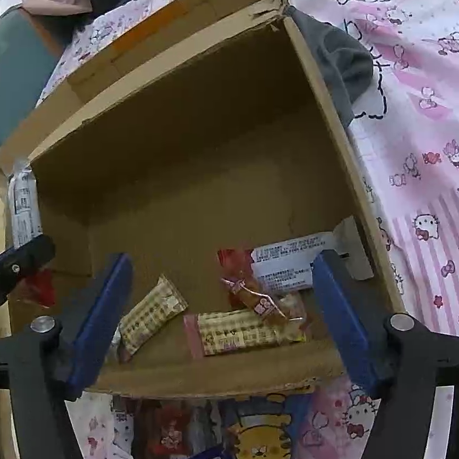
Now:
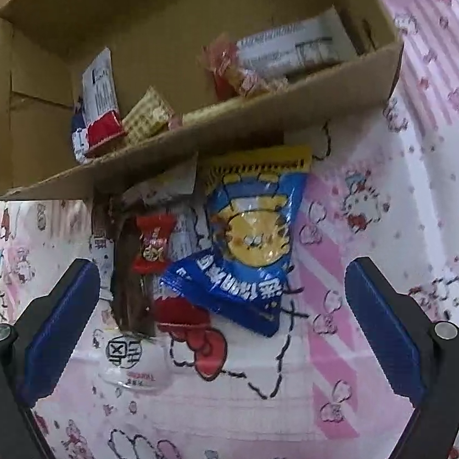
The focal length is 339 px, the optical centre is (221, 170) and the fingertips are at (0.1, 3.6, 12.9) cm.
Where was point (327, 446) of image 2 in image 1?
out of view
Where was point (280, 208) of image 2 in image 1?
[284, 425]
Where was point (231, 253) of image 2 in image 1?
out of view
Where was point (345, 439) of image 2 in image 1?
out of view
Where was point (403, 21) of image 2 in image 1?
[426, 221]
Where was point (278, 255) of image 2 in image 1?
out of view
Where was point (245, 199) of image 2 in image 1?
[253, 416]
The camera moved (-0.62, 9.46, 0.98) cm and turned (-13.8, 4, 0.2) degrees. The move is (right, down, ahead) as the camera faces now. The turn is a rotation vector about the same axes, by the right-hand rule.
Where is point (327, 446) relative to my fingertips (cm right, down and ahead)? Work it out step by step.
Same point in image 1: out of view, so can't triangulate
Estimated depth ≈ 14.2 cm
Right of the camera ≈ 6.2 cm
Down from the camera ≈ 16.2 cm
Offset = (right, down, depth) - fingertips = (6.2, 16.2, 14.2) - (0.1, 3.6, 12.9) = (6.1, 12.6, 1.3) cm
Between the fingers? no
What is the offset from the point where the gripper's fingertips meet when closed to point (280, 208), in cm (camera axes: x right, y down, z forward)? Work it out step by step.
Same point in image 1: (284, 425)
Lens distortion: too large to triangulate
Estimated depth ≈ 19.3 cm
Right of the camera = (x - centre x) × depth / focal length = (280 - 221) × 19.3 / 339 = 3.4 cm
Down from the camera = (y - centre y) × depth / focal length = (208 - 170) × 19.3 / 339 = 2.2 cm
Offset = (right, down, depth) - fingertips = (3.4, 2.2, 19.3) - (0.1, 3.6, 12.9) = (3.3, -1.4, 6.4) cm
Between the fingers? no
